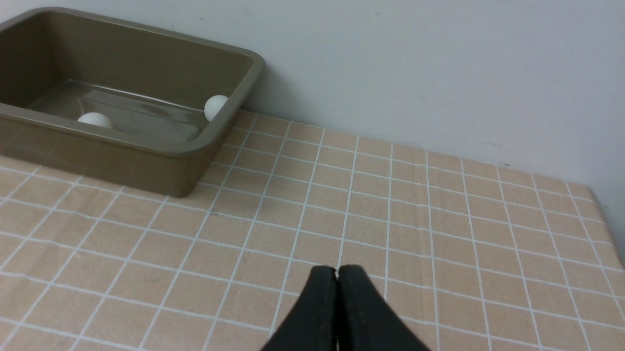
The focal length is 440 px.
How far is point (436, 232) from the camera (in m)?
0.49
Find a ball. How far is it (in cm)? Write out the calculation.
Position in the image: (211, 104)
Opposite edges: (205, 116), (221, 95)
Apparent size = √((221 - 205)² + (116 - 95)²) = 26 px
Physical size ≈ 3.3 cm
Distance = focal length × physical size / apparent size = 440 × 3.3 / 26 = 55.8 cm
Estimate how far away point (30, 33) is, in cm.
54.0
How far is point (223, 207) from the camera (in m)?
0.47
